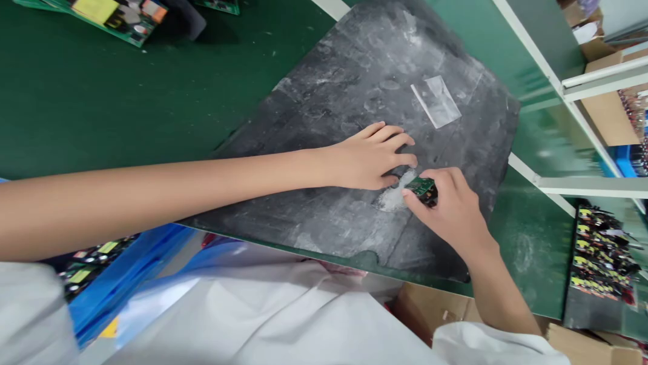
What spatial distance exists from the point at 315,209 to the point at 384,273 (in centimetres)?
15.9

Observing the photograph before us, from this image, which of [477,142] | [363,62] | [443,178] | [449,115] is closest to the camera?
[443,178]

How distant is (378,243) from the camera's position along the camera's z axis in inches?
10.28

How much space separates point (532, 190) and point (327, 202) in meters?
0.52

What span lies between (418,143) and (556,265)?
2.052 feet

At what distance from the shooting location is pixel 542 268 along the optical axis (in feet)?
1.30

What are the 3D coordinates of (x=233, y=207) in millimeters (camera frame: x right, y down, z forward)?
(-82, 31, 218)

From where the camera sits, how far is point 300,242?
236 mm

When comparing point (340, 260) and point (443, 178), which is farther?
point (340, 260)

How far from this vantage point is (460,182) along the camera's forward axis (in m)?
0.20

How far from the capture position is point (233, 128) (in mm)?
213

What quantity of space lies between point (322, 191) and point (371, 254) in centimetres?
13.0

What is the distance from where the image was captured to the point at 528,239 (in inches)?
14.91

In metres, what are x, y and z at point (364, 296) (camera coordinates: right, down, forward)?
(0.066, 0.239, 0.328)

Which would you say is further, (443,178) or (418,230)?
(418,230)

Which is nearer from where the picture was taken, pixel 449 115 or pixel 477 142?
pixel 449 115

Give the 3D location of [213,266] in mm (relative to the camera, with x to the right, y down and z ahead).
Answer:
(-158, 165, 360)

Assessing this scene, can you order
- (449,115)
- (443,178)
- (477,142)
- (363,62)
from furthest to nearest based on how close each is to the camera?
(477,142) > (449,115) > (363,62) > (443,178)

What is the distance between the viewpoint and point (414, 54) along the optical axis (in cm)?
26.5

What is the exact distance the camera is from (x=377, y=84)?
25.1cm

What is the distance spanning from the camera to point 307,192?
234 millimetres

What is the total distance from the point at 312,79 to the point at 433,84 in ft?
0.65

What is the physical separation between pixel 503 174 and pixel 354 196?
341mm
